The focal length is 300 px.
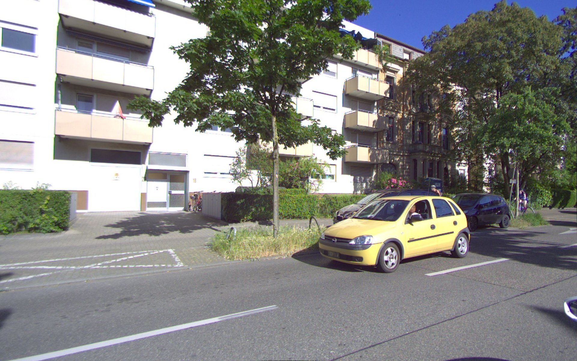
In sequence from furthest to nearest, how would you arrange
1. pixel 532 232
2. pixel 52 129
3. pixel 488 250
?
pixel 52 129
pixel 532 232
pixel 488 250

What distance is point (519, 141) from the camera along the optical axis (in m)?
13.9

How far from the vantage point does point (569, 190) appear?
1145 inches

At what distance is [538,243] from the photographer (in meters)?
8.80

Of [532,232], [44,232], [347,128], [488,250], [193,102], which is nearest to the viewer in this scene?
[193,102]

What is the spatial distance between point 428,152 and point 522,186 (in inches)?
297

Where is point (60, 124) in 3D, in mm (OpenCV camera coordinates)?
(-10639, -2604, 13697)

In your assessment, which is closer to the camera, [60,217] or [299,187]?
[60,217]

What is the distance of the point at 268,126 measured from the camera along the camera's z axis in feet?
26.9

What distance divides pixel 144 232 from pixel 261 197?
4688mm

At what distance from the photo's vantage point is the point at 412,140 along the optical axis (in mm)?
28684

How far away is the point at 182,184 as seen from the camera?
18.0 m

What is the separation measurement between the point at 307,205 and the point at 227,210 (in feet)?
12.6

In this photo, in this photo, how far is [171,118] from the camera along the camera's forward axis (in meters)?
6.05

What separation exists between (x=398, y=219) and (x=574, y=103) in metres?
22.0

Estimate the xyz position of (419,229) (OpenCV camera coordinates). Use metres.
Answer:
(2.65, 0.92, 6.07)

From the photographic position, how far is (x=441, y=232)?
20.7 feet

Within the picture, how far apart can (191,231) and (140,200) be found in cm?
848

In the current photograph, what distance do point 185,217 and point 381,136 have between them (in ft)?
64.0

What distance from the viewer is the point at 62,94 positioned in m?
15.0

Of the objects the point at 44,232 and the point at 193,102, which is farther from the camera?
the point at 44,232

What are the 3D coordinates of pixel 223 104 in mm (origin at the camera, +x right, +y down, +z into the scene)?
(-1512, -1671, 6621)

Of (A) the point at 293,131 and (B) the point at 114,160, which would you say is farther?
(B) the point at 114,160
